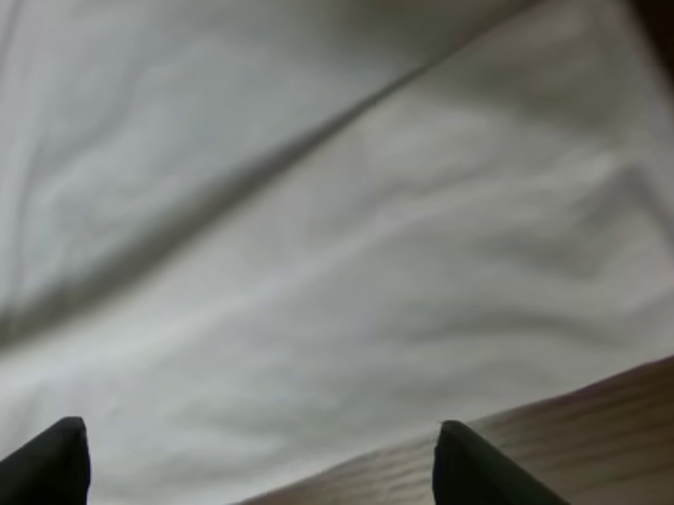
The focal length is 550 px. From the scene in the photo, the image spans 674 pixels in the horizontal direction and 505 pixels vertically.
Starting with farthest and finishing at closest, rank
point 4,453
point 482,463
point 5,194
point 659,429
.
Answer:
1. point 4,453
2. point 5,194
3. point 659,429
4. point 482,463

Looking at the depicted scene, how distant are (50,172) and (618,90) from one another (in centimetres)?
21.3

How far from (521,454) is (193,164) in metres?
0.162

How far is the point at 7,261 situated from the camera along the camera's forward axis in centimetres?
23.6

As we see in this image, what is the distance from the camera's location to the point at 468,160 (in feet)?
0.631

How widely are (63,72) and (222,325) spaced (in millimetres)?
123

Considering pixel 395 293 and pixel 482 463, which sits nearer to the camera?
pixel 482 463

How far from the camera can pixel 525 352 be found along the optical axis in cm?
20.0

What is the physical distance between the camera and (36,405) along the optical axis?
247 mm

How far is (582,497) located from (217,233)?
0.163m

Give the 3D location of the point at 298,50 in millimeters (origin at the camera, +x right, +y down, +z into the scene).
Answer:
(-14, -72, 196)

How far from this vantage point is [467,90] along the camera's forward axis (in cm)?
18.9

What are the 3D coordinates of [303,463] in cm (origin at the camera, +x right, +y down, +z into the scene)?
(-1.4, 8.6, 22.4)

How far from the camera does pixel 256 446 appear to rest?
227mm

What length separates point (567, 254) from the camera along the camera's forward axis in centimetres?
19.2

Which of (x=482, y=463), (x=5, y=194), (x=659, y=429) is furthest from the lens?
(x=5, y=194)

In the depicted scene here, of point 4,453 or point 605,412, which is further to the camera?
point 4,453

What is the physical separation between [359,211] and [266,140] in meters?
0.043

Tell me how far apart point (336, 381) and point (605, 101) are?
131 mm

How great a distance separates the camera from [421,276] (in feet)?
0.662

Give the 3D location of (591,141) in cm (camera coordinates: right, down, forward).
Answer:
(7.9, -3.5, 18.5)

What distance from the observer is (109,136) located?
0.215 meters

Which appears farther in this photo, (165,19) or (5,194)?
(5,194)
